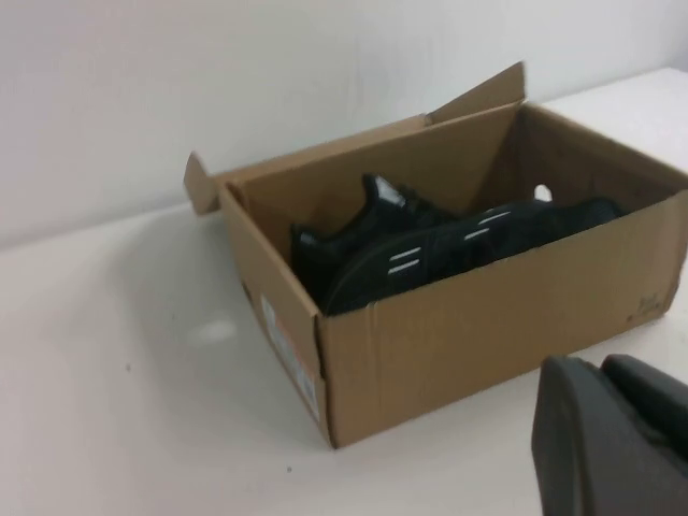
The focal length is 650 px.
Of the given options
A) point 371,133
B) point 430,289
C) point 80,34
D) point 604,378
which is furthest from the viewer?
point 371,133

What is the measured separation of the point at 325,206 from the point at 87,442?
0.283 metres

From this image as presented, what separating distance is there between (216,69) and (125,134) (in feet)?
0.419

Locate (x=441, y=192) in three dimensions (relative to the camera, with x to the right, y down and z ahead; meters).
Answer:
(0.102, -0.081, 0.658)

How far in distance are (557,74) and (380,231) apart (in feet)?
1.847

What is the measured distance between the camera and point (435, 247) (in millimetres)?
496

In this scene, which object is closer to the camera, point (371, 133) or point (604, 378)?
point (604, 378)

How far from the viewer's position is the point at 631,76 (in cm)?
101.8

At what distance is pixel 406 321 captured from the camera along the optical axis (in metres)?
0.422

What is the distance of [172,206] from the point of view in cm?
80.5

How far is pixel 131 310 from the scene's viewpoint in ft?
2.071

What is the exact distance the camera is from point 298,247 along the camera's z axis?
0.504m

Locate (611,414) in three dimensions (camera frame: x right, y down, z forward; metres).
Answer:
(0.032, 0.017, 0.077)

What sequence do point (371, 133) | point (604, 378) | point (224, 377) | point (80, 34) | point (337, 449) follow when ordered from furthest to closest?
point (371, 133) > point (80, 34) > point (224, 377) > point (337, 449) > point (604, 378)

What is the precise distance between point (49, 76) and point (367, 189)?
37.1 cm

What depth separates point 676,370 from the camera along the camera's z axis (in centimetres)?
50.9

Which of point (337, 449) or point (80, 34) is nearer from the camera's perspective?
point (337, 449)

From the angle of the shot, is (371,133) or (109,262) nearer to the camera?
(109,262)

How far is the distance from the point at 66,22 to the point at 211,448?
0.453 metres

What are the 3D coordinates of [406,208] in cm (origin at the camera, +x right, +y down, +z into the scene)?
(5.5, -5.4, 53.9)

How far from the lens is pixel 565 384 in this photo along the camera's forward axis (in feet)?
0.302

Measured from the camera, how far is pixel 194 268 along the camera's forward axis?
26.94 inches

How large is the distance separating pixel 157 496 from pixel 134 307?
0.764 feet
